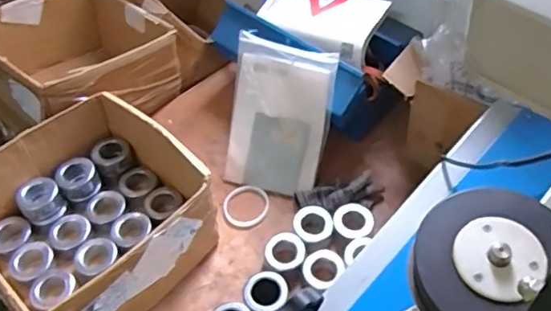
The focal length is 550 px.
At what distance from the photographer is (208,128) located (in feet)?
3.76

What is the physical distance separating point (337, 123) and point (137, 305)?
455 mm

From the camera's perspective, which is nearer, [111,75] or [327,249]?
[327,249]

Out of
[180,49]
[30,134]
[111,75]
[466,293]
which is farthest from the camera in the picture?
[180,49]

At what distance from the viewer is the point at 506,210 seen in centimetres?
47.1

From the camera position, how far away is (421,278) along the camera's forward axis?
456 mm

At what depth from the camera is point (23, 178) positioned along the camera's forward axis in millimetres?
959

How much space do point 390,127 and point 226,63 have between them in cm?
40.3

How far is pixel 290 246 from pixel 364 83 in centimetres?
31.4

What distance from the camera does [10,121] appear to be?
3.815 ft

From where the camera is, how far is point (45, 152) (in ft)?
3.16

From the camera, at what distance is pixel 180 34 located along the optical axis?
1.17 metres

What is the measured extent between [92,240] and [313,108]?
44.0 centimetres

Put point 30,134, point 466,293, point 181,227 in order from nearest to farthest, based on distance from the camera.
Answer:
point 466,293, point 181,227, point 30,134

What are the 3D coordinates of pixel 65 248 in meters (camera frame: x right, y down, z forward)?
(-0.352, 0.154, 0.936)

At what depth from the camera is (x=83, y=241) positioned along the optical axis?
36.71 inches

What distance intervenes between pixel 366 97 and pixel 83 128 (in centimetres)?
52.1

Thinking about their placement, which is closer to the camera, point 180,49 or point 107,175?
point 107,175

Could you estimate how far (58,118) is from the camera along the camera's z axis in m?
0.95

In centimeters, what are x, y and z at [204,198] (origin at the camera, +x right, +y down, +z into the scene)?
(-11.1, 6.6, 86.4)

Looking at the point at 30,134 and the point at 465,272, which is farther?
the point at 30,134

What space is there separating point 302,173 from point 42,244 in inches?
18.25

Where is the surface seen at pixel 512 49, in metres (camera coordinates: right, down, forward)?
(0.067, -0.030, 0.151)
